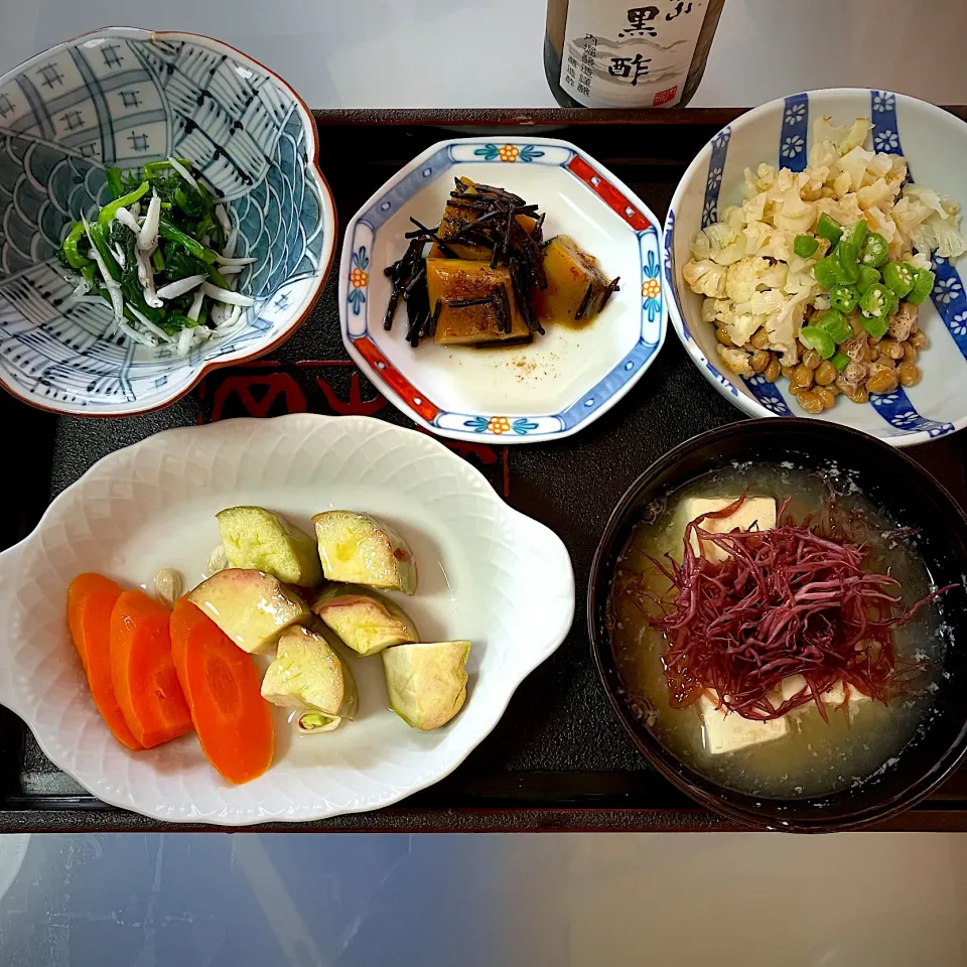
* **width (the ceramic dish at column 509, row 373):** 12.3 cm
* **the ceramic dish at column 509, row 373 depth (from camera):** 49.7 cm
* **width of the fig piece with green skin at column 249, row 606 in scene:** 2.7 cm
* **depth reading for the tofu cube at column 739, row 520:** 44.6 cm
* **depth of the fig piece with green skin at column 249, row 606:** 44.8 cm
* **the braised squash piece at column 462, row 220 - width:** 3.2 cm
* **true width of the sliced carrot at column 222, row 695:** 2.6 cm
